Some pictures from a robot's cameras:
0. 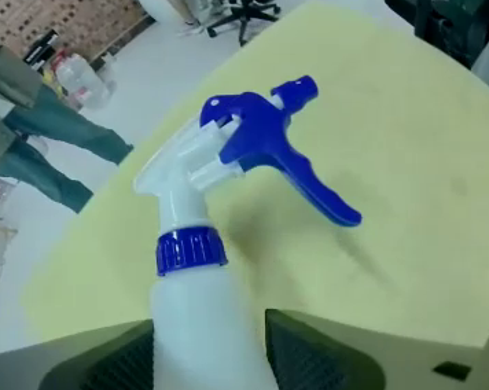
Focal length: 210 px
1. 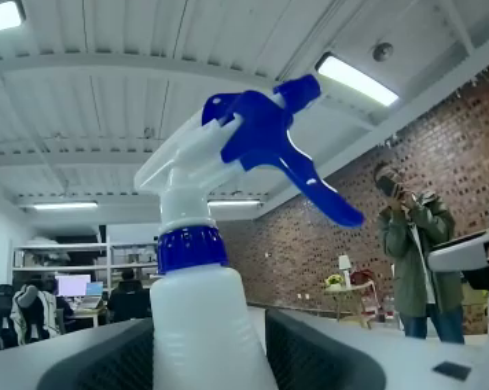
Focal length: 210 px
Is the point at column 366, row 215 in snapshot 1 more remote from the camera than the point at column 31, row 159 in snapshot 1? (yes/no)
Yes
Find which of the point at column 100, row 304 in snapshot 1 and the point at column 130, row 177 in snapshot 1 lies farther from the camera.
Probably the point at column 130, row 177 in snapshot 1.
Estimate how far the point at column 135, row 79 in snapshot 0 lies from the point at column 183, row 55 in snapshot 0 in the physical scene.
Best guess: 0.43 m.
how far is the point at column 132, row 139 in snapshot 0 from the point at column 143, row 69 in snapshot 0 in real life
Around 0.77 m, point to point.
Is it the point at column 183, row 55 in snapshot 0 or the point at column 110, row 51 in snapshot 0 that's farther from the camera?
That's the point at column 110, row 51 in snapshot 0.
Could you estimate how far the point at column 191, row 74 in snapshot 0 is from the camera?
Around 1.32 m.
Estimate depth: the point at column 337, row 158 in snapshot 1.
3.37 m from the camera.
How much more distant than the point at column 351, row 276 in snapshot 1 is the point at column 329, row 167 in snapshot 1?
The point at column 329, row 167 in snapshot 1 sits 1.25 m further back.
